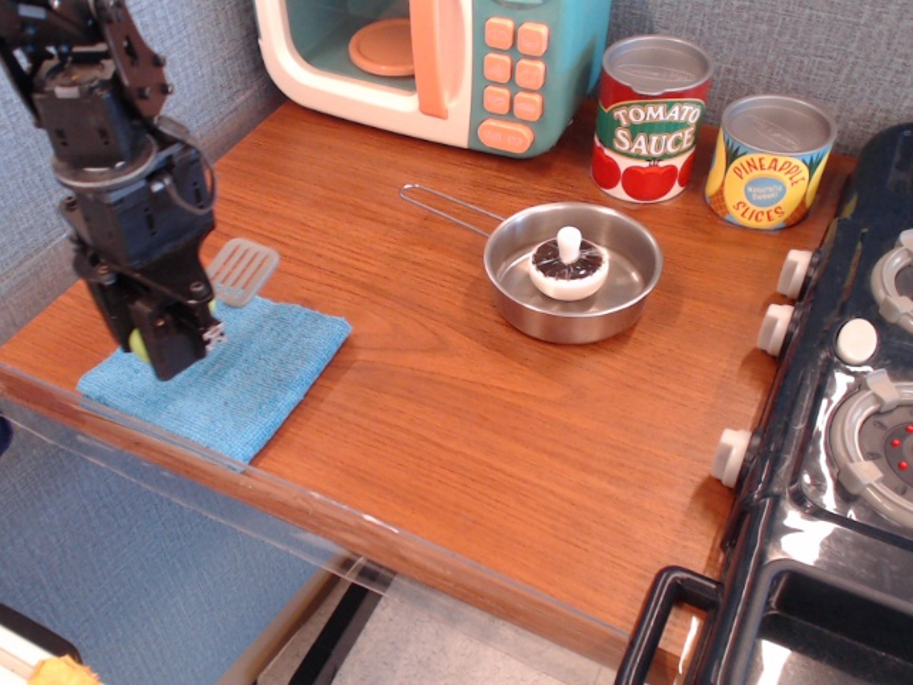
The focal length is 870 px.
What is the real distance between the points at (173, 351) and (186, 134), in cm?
10.0
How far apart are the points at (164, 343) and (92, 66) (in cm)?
11.8
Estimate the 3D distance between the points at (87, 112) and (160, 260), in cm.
7.0
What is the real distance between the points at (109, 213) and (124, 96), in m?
0.05
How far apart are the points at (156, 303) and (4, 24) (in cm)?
12.6
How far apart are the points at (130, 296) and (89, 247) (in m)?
0.03
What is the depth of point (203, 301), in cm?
35.8
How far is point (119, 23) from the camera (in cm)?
30.5
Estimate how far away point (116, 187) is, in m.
0.34
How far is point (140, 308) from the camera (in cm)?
37.1
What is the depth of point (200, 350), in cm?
41.2
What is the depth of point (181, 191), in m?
0.37
